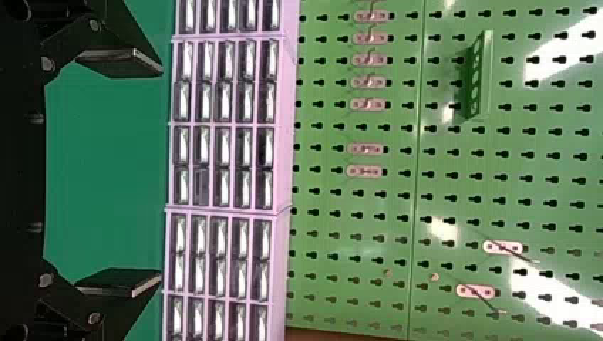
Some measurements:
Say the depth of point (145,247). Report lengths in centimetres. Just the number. 55.0
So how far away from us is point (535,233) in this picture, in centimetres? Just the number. 63.7
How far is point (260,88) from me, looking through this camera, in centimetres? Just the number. 56.7
